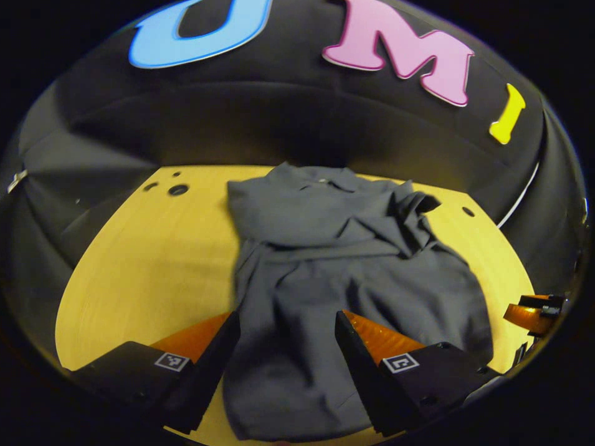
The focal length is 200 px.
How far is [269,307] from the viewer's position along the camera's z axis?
207mm

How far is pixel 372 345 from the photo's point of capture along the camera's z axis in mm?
82

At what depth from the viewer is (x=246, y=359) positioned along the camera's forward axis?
153 millimetres

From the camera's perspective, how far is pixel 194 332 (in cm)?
8.9

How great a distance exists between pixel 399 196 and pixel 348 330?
1.070ft

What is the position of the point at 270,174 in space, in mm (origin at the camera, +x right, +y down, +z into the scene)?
(-66, -133, 468)

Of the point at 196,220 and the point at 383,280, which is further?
the point at 196,220

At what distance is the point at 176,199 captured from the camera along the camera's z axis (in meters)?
0.384

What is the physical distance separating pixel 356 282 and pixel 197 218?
0.953 feet

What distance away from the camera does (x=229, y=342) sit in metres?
0.100

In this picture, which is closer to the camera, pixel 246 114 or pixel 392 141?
pixel 246 114

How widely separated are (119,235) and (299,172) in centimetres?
44.7

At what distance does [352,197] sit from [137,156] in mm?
615

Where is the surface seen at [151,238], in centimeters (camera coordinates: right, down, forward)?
(-25.6, 3.1, 28.3)

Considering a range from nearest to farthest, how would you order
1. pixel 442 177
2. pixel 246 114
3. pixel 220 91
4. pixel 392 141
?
pixel 220 91 → pixel 246 114 → pixel 392 141 → pixel 442 177

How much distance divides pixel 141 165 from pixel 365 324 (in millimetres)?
686

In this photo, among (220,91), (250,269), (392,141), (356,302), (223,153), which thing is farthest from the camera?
(223,153)

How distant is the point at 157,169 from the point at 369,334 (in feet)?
2.251

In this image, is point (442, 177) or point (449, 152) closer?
point (449, 152)

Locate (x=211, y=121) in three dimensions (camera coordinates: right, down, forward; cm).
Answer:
(-18.9, -26.1, 36.3)

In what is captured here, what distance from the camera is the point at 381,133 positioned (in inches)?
15.57

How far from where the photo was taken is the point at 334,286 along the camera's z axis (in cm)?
22.6

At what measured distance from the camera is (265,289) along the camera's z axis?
22.6cm
